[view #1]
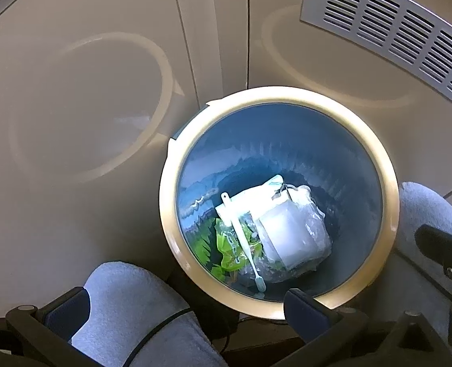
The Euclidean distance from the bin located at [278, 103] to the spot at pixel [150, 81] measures 16.5 cm.
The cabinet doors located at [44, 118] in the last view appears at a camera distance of 18.5 cm.
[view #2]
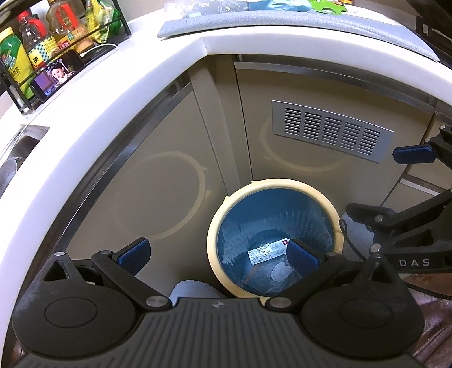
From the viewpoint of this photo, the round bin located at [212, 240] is 42.0 cm away.
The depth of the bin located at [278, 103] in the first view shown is 37.4 cm.
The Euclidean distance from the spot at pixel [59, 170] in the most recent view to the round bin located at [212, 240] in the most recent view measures 32.3 cm.
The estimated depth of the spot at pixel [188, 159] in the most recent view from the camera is 35.0 cm.
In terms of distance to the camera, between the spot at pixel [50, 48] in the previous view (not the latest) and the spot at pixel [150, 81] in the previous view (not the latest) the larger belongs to the spot at pixel [150, 81] in the previous view (not the latest).
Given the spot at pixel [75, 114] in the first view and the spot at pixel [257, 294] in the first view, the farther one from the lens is the spot at pixel [257, 294] in the first view.
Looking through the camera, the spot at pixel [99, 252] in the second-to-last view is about 34.8 cm away.
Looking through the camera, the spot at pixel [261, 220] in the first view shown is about 49.7 cm away.
